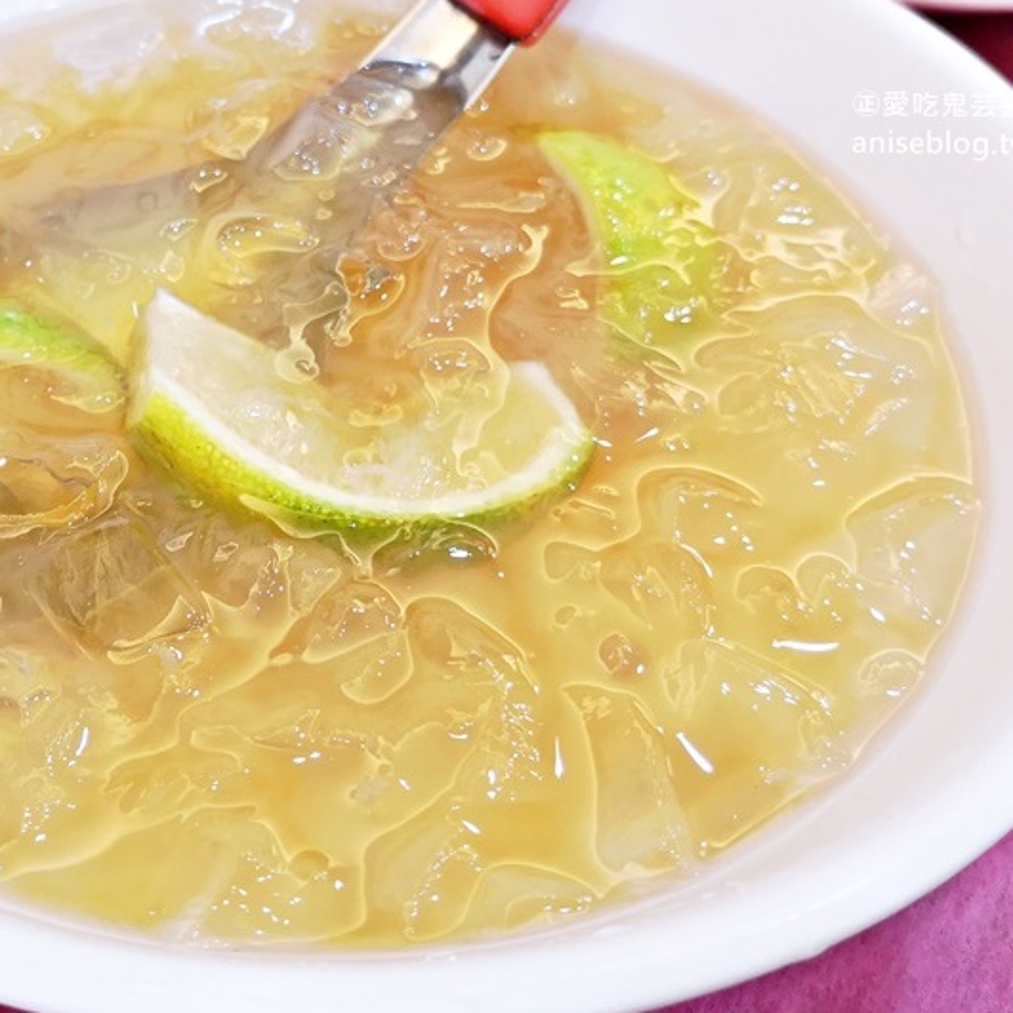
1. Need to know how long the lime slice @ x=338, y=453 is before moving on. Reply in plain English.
The estimate for the length of the lime slice @ x=338, y=453 is 55 mm.
